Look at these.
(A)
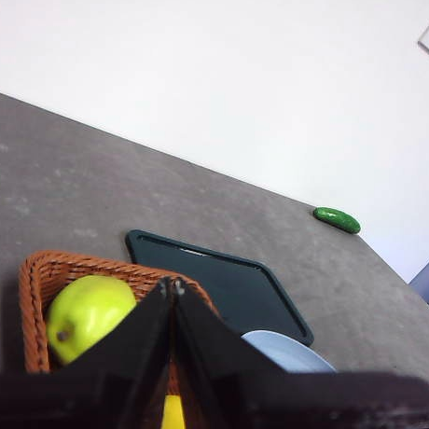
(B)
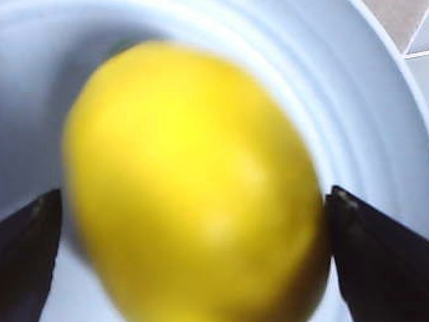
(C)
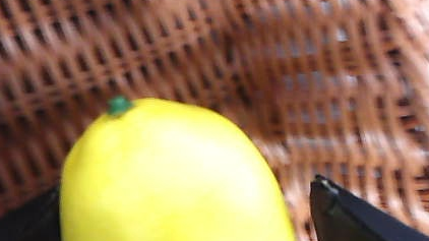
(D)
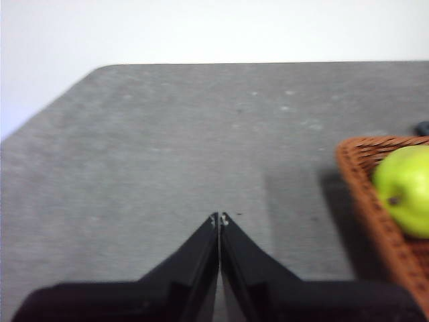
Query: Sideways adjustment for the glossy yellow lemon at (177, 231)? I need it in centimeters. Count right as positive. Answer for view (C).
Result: -0.4
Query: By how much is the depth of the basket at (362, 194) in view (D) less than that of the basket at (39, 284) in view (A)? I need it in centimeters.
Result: 10.8
